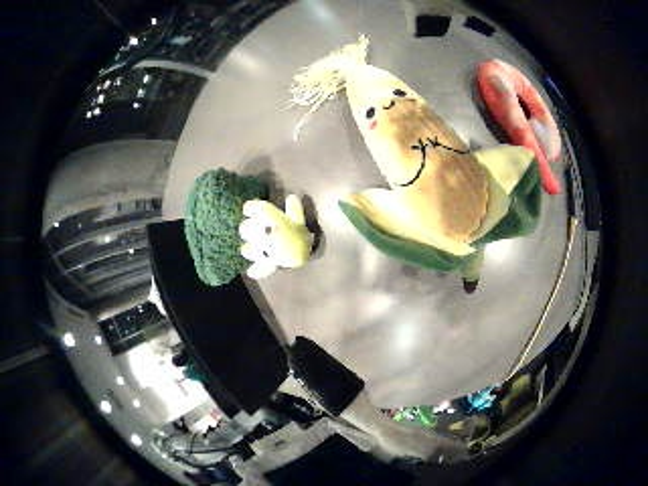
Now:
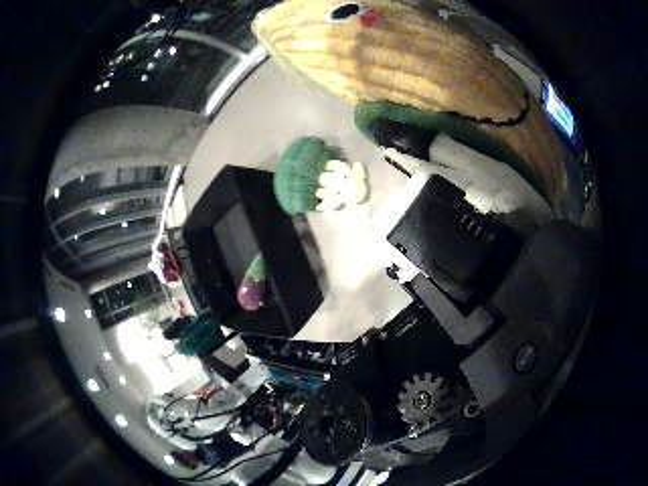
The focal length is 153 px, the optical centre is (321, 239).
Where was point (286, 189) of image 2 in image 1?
[197, 254]
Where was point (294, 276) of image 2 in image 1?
[242, 353]
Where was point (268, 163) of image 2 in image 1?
hidden
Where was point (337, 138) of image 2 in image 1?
[271, 158]
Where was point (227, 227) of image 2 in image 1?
hidden
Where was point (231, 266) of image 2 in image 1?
hidden
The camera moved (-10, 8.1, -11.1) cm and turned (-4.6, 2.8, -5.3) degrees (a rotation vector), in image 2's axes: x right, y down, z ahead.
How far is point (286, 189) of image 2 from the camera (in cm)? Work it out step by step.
Same point in image 1: (197, 254)
Lens distortion: too large to triangulate
Estimated depth ≈ 25.9 cm
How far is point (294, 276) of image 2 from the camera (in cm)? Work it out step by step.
Same point in image 1: (242, 353)
Lens distortion: too large to triangulate
Estimated depth ≈ 31.2 cm
